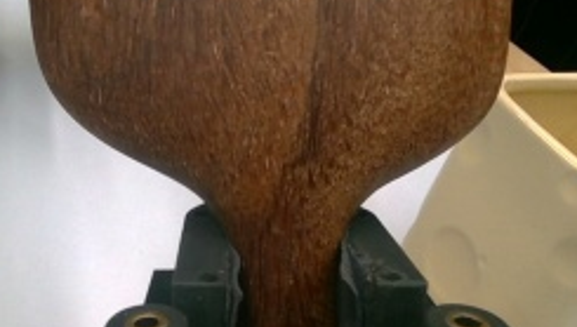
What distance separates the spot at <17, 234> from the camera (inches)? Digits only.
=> 9.2
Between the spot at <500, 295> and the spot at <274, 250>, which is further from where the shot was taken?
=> spot at <500, 295>
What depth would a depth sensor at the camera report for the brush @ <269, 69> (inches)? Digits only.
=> 2.8
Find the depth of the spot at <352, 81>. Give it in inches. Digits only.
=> 2.9
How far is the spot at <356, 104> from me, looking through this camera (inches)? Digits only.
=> 2.9
